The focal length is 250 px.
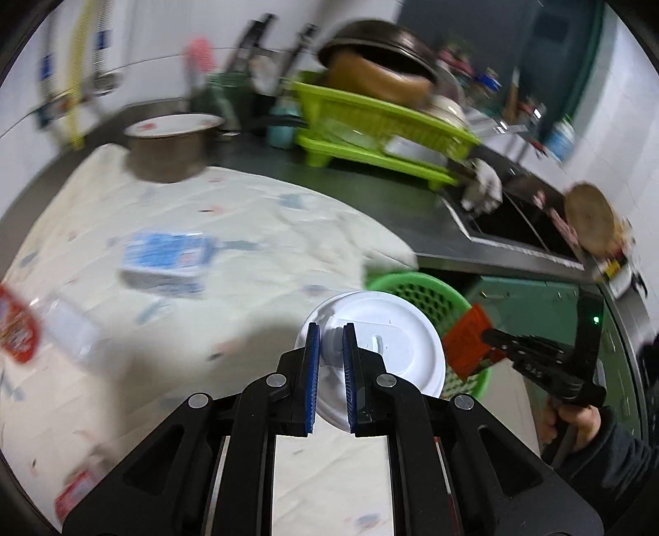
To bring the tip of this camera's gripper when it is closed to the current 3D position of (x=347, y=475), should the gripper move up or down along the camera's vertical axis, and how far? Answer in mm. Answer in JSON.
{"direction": "down", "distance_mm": 151}

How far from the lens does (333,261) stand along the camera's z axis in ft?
1.081

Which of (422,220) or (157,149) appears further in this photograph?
(422,220)

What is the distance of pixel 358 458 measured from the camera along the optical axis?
0.183m

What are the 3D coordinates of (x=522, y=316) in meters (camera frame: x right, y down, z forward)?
(0.691, 0.179, 0.719)

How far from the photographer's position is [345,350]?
9.8cm

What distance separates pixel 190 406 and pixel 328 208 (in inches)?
14.56

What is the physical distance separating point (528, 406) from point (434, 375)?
1.635 meters

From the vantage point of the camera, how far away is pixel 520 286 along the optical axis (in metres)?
0.545

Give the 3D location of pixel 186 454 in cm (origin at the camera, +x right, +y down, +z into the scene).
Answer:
(-3.6, 4.7, 4.2)

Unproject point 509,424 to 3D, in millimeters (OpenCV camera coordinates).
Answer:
(971, 861, 927)

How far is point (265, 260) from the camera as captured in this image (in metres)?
0.307

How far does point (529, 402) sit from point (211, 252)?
1.752 metres

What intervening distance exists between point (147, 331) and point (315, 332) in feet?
0.696

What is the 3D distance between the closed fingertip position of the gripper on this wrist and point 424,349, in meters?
0.054

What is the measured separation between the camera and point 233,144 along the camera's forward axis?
51.8 cm

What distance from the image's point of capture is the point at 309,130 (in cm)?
44.7

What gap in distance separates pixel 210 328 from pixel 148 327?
0.239 ft

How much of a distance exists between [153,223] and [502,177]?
43.84 inches

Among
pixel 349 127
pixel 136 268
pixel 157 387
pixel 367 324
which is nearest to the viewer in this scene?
pixel 367 324

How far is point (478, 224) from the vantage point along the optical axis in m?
0.535

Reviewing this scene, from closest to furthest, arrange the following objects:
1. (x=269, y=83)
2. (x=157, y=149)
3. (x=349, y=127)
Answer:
(x=157, y=149), (x=349, y=127), (x=269, y=83)

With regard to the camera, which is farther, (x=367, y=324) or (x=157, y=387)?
(x=157, y=387)

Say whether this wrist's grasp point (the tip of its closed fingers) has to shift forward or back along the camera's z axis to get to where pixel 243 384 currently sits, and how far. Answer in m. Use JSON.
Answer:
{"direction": "forward", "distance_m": 0.076}

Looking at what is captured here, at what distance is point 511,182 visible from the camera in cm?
82.4

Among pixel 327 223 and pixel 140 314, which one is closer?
pixel 140 314

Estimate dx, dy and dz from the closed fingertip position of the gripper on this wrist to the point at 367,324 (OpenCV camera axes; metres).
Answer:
(0.019, -0.004, 0.003)
